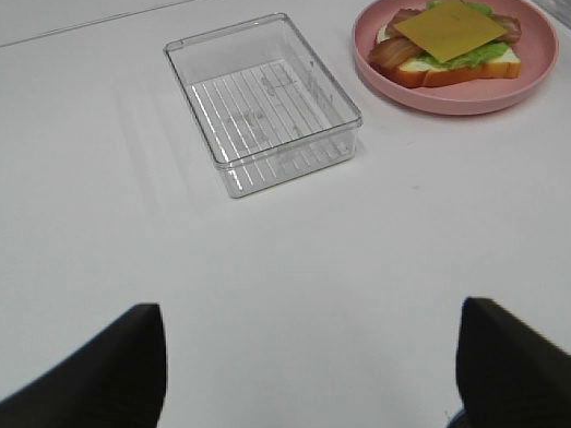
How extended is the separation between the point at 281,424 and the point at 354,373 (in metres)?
0.058

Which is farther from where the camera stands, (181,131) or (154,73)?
(154,73)

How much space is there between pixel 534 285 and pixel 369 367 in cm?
14.1

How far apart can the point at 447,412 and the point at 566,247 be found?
169 millimetres

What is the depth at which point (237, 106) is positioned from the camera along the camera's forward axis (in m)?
0.550

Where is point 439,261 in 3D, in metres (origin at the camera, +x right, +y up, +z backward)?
(0.120, -0.037, -0.417)

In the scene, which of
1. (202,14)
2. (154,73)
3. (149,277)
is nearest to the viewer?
(149,277)

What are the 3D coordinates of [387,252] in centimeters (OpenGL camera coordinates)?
(8.1, -3.1, -42.6)

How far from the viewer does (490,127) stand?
506 millimetres

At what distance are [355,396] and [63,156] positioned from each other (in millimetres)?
350

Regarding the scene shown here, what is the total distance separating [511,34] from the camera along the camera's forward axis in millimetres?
547

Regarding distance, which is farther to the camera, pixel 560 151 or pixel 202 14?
pixel 202 14

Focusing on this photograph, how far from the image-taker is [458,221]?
441mm

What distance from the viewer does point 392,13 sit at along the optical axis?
2.007ft

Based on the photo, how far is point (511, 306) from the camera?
0.389 m

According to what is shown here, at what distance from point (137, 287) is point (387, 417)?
208 mm

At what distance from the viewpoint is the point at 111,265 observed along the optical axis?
438 mm

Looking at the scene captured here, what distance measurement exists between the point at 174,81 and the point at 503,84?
0.344 metres

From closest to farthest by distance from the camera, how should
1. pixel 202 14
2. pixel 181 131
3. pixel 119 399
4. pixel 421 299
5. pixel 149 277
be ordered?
pixel 119 399 → pixel 421 299 → pixel 149 277 → pixel 181 131 → pixel 202 14

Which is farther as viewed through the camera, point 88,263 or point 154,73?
point 154,73

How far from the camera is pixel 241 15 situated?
0.656m

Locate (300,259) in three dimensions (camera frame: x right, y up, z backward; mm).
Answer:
(12, -36, -429)

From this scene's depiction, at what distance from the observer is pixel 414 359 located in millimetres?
370
